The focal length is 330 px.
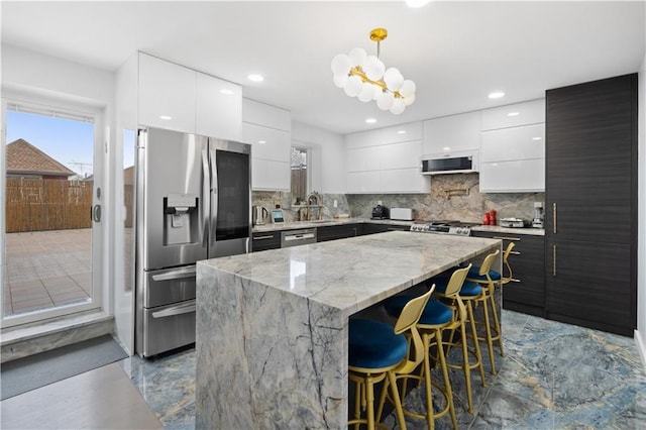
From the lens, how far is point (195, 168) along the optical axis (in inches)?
112

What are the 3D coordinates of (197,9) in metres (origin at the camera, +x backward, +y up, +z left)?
(-2.09, 1.31, 0.80)

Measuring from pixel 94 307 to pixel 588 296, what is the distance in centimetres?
490

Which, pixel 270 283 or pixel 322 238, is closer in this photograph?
pixel 270 283

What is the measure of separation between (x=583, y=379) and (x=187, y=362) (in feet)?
9.72

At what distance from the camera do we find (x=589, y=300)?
3283 millimetres

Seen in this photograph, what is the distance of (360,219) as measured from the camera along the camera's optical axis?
535 centimetres

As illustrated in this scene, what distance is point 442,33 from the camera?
7.76 ft

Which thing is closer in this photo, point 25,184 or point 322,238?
point 25,184

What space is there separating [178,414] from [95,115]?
9.30 feet

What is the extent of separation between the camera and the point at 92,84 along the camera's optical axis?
2.95 metres

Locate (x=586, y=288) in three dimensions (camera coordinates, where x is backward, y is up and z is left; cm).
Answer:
(-330, -74, -266)

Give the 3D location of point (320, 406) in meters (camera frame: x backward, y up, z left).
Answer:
(-1.11, -0.65, 0.01)

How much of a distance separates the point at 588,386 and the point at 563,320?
138 cm

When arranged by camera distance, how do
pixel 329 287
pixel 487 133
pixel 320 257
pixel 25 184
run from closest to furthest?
pixel 329 287 → pixel 320 257 → pixel 25 184 → pixel 487 133

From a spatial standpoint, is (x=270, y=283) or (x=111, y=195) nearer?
(x=270, y=283)

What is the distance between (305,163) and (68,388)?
405 centimetres

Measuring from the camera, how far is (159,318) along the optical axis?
2676mm

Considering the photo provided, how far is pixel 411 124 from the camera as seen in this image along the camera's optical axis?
16.0ft

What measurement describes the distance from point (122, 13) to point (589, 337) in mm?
4628

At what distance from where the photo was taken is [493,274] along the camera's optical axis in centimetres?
256

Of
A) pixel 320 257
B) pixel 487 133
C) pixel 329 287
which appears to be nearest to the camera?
pixel 329 287

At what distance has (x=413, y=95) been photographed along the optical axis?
2387 millimetres
